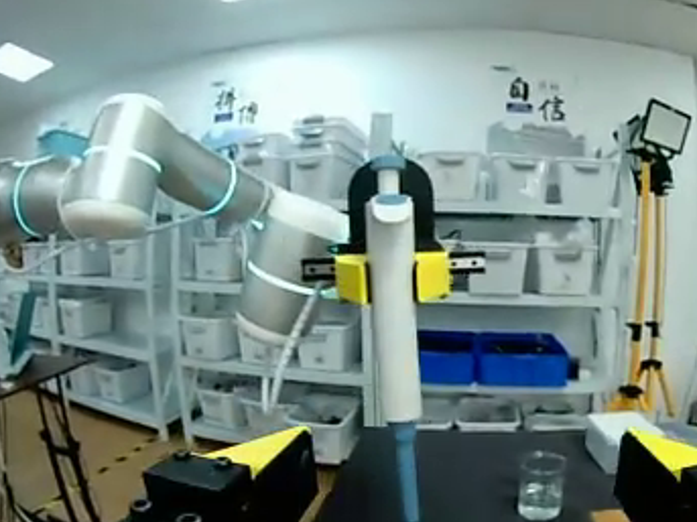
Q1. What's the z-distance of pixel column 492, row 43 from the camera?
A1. 2.37 metres

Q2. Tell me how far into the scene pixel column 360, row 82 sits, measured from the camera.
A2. 2.60 metres

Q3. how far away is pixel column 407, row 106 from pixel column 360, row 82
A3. 0.36 metres

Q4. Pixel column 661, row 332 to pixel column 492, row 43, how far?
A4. 2.12 metres

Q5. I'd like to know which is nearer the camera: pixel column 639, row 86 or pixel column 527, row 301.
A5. pixel column 527, row 301

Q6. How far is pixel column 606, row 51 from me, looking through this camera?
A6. 2.16 metres

